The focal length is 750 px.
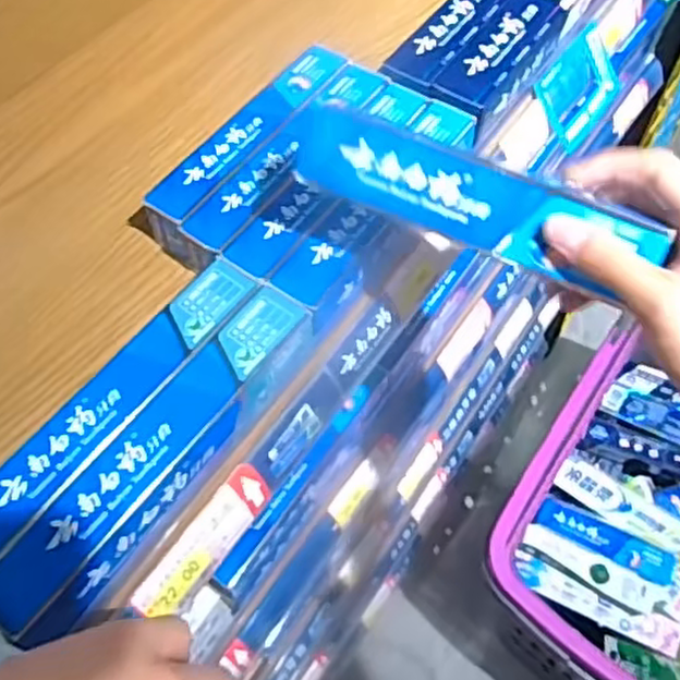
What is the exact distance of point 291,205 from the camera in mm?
471

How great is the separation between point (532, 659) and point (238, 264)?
1299mm

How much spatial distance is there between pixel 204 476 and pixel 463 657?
1221 mm

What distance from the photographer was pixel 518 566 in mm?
1188

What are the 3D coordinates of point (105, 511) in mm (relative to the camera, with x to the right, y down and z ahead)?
(-117, 82, 380)

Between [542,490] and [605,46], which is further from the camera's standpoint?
[542,490]

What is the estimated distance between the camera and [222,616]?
62.5 cm

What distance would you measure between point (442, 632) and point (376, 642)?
0.169 metres

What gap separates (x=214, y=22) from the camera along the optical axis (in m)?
0.618

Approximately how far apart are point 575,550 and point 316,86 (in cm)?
85.1

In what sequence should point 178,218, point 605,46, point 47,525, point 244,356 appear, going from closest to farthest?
point 47,525
point 244,356
point 178,218
point 605,46

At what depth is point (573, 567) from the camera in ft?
3.709

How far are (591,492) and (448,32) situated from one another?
0.849 meters

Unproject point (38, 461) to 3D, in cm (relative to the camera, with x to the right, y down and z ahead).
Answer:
(-15.6, 6.0, 39.1)

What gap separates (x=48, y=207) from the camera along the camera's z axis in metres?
0.536

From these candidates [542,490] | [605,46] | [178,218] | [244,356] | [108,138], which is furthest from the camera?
[542,490]

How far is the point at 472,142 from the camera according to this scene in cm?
52.7

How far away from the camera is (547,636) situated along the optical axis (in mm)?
1093

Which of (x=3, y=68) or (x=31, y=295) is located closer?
(x=31, y=295)

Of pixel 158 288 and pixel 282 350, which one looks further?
pixel 158 288

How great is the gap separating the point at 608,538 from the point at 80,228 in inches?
35.46

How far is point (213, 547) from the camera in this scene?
0.442 m

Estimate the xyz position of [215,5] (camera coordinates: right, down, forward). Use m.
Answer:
(-0.112, -0.298, 0.629)
